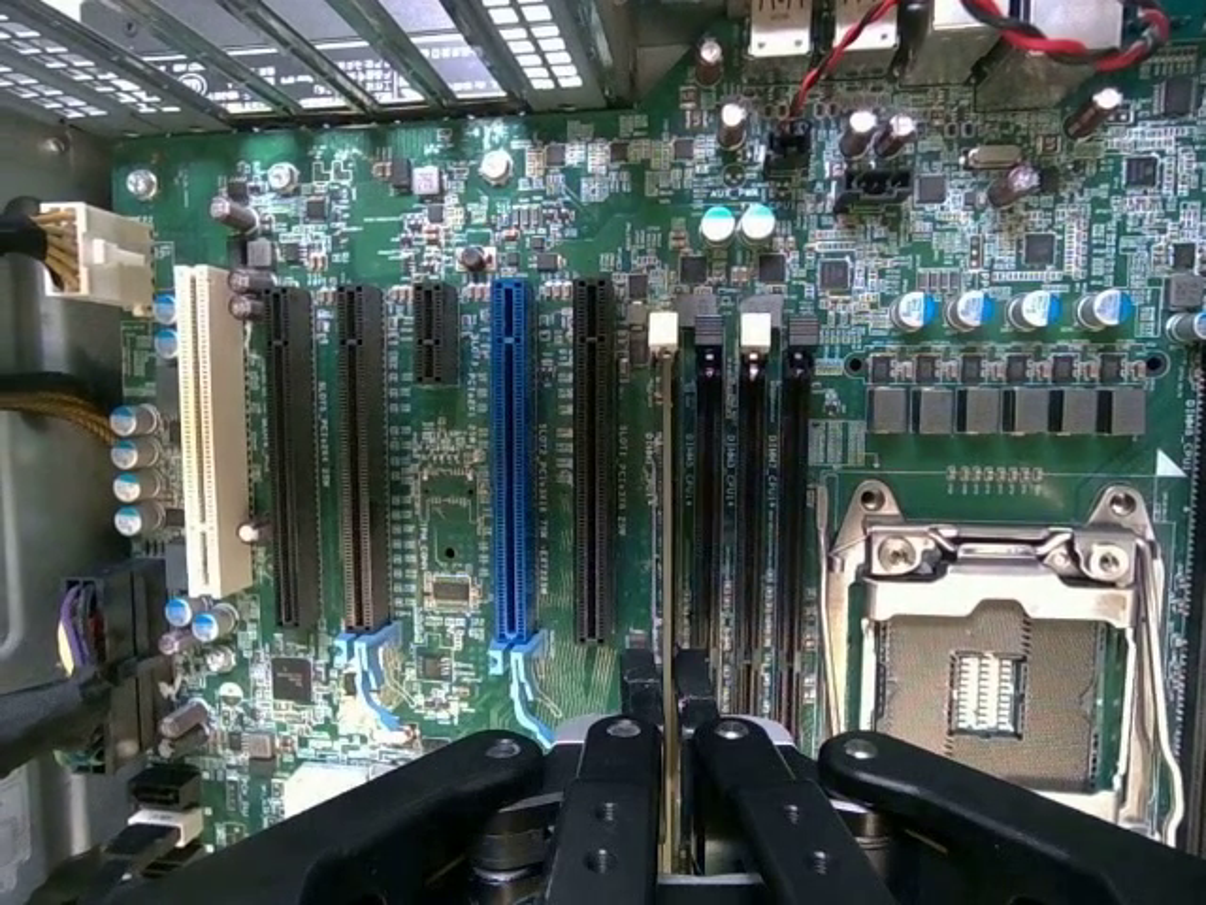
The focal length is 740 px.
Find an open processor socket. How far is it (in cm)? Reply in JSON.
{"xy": [990, 662], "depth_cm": 17.7}
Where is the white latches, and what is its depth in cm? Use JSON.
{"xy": [662, 334], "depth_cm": 16.5}
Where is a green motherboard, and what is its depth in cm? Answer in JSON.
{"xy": [455, 545], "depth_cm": 19.8}
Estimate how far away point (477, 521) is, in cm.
19.6
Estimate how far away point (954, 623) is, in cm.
17.7
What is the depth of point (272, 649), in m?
0.209
